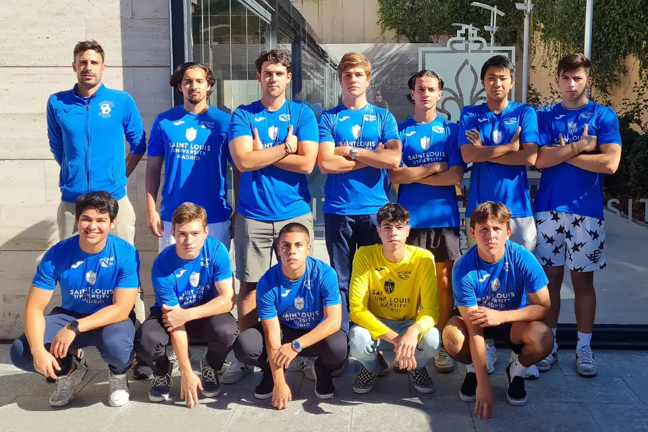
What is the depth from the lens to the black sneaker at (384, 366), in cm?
377.0
